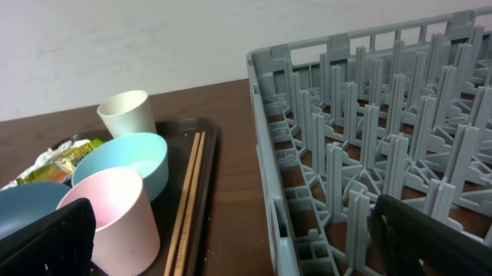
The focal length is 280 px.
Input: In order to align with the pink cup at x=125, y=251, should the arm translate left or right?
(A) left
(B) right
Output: (A) left
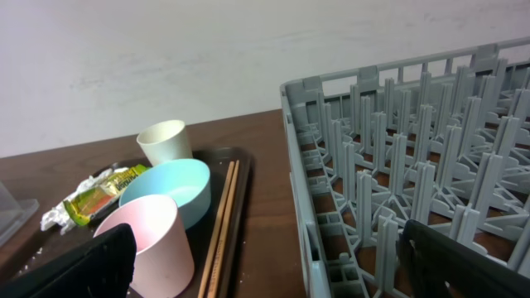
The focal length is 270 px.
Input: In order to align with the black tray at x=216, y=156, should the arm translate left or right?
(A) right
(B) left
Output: (B) left
